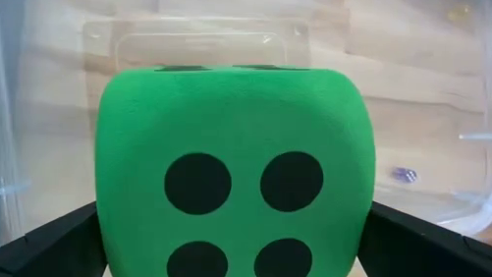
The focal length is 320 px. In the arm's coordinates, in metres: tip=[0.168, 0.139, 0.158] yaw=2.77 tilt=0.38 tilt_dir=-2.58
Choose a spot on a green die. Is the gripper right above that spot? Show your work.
Green die: pixel (233, 188)
Going straight down, the gripper lands at: (233, 207)
Error right in the image ≈ -0.008 m
Error up in the image ≈ 0.011 m
Image right, in the arm's axes = (cos(yaw), sin(yaw)) = (cos(2.77), sin(2.77)) = (-0.932, 0.363)
Image up, in the arm's axes = (-sin(yaw), cos(yaw)) = (-0.363, -0.932)
Move = error right × image right + error up × image up = -0.008 × (-0.932, 0.363) + 0.011 × (-0.363, -0.932) = (0.003, -0.013) m
Target = tip + move = (0.168, 0.139) + (0.003, -0.013) = (0.171, 0.126) m
Distance to move = √(0.003² + (-0.013)²) = 0.013 m
Lined up (within 0.02 m)? 0.013 < 0.02, so yes
